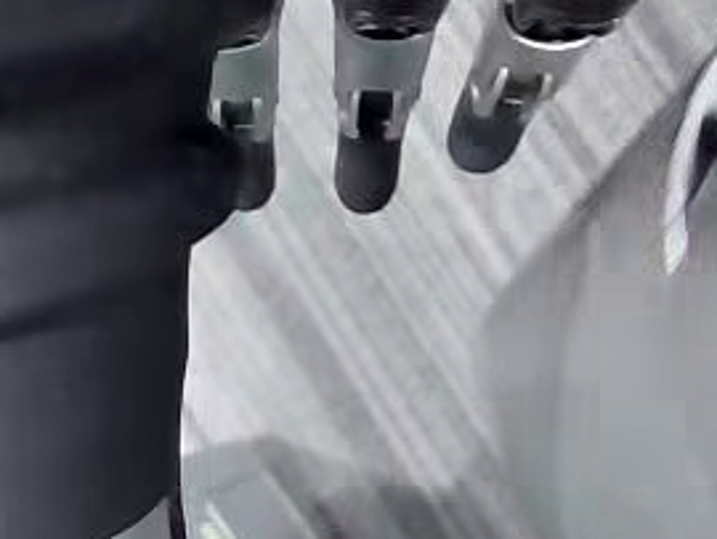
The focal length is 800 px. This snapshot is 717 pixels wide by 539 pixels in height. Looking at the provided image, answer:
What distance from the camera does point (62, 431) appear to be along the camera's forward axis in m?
0.06

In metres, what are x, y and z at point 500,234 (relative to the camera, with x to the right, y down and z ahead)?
(0.098, -0.021, 0.593)

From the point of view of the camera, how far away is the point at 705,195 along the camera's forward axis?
12.7 centimetres

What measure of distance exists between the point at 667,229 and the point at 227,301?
53.7 cm

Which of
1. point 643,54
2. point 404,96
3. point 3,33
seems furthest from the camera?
point 643,54

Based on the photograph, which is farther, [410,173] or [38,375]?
[410,173]

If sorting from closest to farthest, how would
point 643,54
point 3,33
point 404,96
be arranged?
point 3,33 → point 404,96 → point 643,54

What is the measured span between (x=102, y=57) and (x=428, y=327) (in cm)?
55.6

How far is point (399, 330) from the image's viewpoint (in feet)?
1.99

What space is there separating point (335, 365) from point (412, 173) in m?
0.15

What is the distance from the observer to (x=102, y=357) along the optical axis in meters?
0.06

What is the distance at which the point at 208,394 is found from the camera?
25.58 inches

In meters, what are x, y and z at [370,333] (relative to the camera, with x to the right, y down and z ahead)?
(0.009, 0.049, 0.613)

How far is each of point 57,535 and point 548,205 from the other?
0.55 m

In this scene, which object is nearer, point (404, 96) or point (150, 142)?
point (150, 142)

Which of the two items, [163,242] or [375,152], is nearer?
[163,242]

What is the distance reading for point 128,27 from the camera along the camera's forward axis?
2.14 inches

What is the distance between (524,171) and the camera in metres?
0.59

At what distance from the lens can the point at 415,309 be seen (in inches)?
23.84

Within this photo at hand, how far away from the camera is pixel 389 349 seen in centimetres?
61.0

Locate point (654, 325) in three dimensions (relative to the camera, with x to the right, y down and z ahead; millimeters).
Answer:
(47, 10, 137)

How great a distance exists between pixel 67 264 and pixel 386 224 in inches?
22.13

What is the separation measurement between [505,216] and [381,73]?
17.28 inches
